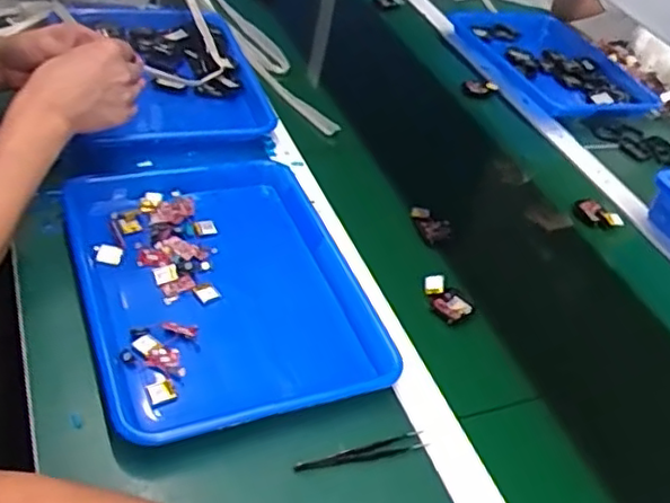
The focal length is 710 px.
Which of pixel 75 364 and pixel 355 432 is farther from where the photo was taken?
pixel 75 364

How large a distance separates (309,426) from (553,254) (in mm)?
1066

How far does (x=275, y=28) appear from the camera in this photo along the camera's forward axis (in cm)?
131.6

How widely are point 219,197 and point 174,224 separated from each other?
0.071m

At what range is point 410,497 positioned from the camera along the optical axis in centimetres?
56.6

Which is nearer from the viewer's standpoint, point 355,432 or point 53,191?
point 355,432

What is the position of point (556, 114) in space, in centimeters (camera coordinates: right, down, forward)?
(32.3, -20.0, 102.8)

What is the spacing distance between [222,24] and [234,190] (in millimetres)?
384

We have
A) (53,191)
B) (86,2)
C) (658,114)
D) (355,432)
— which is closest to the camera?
(355,432)

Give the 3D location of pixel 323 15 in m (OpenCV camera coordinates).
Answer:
(-0.027, -0.543, 1.620)

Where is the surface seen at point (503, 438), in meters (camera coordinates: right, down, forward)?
(0.146, 0.162, 0.613)

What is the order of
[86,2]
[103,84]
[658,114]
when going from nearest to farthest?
[103,84] → [86,2] → [658,114]

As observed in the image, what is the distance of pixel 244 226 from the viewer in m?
0.745

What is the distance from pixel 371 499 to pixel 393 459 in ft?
0.116

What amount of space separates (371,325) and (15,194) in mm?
340

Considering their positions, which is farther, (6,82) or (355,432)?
(6,82)

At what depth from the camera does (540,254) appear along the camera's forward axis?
5.005ft

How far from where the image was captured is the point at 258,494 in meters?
0.547

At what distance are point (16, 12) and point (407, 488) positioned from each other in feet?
2.667

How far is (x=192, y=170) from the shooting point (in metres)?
0.763

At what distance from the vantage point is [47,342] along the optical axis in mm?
705

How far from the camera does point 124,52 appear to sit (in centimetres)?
65.9

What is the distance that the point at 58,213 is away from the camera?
0.704 m
